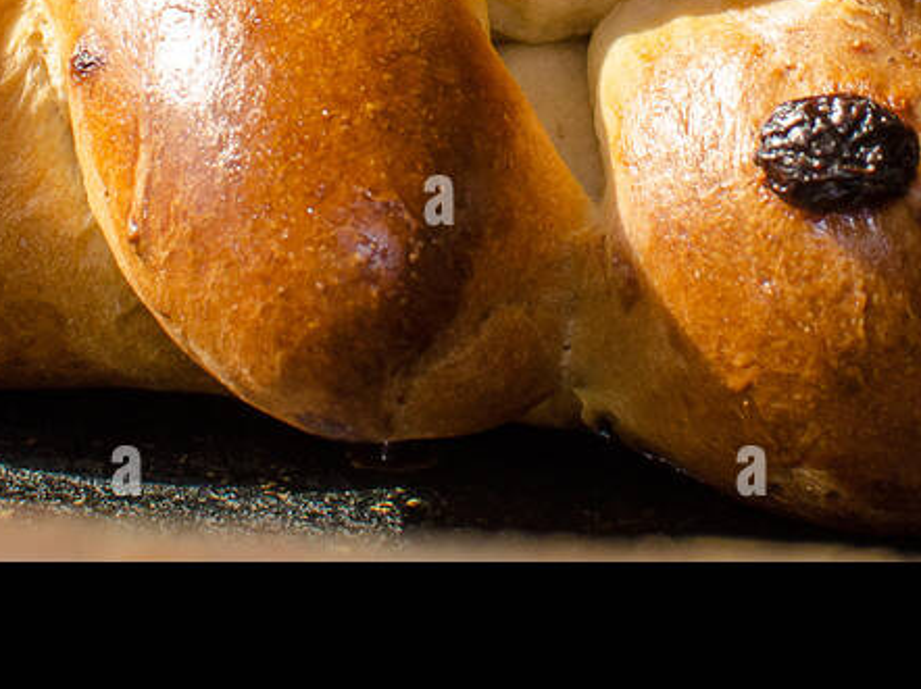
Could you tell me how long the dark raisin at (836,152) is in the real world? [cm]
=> 1.4 cm
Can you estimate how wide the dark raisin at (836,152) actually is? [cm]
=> 1.0 cm
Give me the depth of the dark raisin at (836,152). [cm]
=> 34.0 cm
